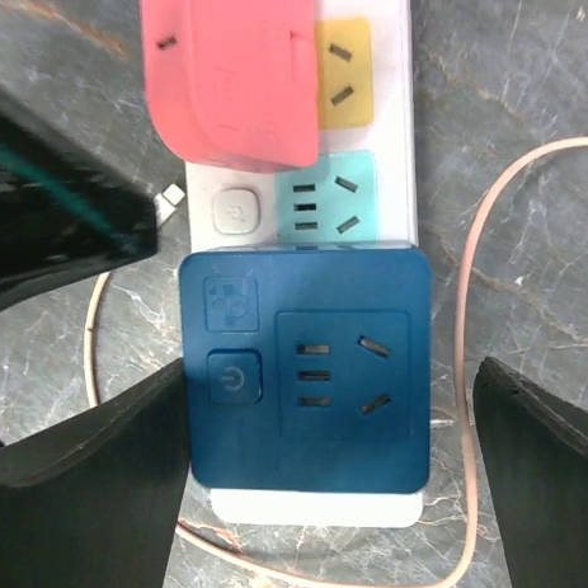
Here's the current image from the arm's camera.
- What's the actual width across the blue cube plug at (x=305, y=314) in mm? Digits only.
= 58
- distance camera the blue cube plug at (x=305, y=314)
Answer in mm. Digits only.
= 127
